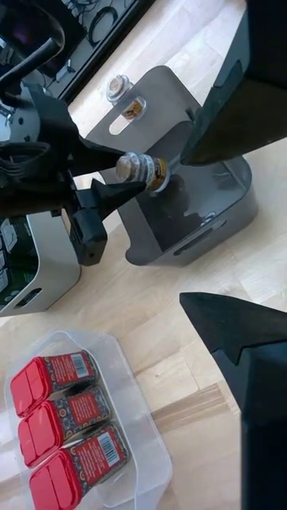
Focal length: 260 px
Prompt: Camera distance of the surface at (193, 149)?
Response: approx. 9.1 cm

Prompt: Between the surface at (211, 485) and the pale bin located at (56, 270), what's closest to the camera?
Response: the surface at (211, 485)

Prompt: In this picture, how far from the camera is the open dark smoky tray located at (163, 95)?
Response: approx. 30.6 cm

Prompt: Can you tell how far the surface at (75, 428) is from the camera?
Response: approx. 27.6 cm

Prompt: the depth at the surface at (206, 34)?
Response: approx. 35.4 cm

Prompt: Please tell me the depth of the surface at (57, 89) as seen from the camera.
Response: approx. 214.8 cm

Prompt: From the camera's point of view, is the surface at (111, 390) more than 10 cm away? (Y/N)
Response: Y

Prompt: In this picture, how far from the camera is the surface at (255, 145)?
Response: approx. 8.9 cm

